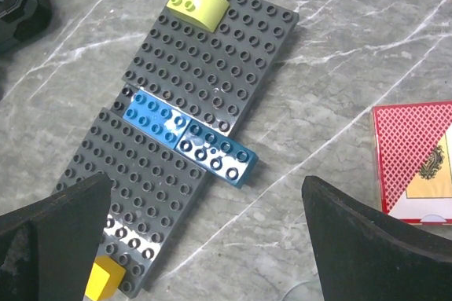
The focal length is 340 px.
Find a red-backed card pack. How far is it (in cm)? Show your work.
Pixel: (428, 173)
Edges: (422, 103), (434, 223)
Size in pixels = sqrt((434 - 422)^2 + (223 - 103)^2) = 121 px
True size: about 8.9 cm
Distance = focal length * true size / size in pixels = 340 * 8.9 / 121 = 25.0 cm
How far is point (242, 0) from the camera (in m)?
0.32
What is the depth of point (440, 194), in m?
0.24
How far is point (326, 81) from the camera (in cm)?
30.3
